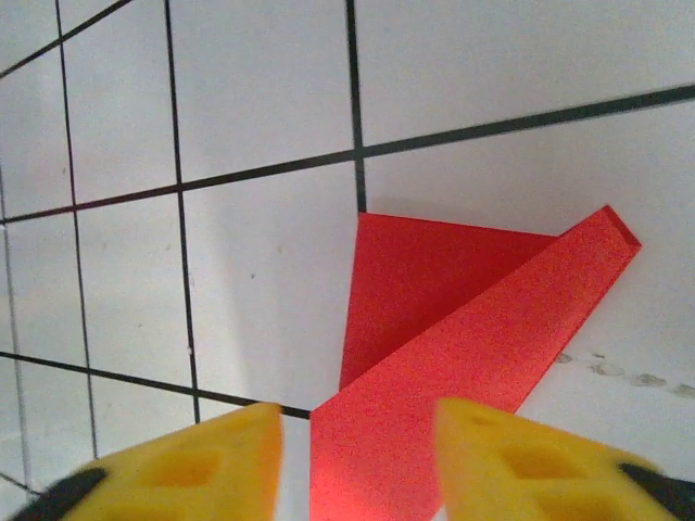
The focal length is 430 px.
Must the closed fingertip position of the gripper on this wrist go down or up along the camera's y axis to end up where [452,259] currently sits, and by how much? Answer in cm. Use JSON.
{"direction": "up", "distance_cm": 3.6}

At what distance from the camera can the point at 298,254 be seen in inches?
6.72

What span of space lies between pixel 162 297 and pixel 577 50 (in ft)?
0.663

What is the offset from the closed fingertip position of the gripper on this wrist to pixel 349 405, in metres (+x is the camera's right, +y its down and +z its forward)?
(-0.001, 0.016, 0.060)

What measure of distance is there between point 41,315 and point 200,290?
0.166 m

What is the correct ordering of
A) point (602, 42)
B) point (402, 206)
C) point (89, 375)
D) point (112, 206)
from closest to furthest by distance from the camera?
point (602, 42) < point (402, 206) < point (112, 206) < point (89, 375)

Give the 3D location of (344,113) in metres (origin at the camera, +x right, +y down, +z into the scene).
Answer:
(-0.001, -0.055, 0.155)

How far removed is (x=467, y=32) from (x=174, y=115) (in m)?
0.141

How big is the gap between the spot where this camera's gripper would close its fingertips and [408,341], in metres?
0.058

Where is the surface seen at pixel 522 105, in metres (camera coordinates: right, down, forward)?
(0.051, -0.046, 0.124)

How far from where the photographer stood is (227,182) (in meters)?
0.188

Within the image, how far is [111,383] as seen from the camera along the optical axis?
9.82 inches

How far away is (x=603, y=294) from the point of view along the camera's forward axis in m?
0.115

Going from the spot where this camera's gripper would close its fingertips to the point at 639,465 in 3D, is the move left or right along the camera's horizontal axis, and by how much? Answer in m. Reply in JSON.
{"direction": "right", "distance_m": 0.041}

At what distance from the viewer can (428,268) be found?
14.1cm

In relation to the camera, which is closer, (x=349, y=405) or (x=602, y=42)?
(x=602, y=42)

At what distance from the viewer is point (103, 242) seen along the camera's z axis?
0.799ft

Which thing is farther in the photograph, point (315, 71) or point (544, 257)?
point (315, 71)

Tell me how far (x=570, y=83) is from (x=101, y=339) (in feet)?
0.867

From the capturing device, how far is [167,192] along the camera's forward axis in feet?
0.692

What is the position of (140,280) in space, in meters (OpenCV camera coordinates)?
(-0.110, 0.008, 0.227)

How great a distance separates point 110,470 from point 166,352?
0.166m

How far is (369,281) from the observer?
0.504ft

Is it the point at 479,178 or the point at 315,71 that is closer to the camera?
the point at 479,178

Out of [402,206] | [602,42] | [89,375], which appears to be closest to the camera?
[602,42]

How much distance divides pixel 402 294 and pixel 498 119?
0.063m

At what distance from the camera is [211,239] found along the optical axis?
19.6 centimetres
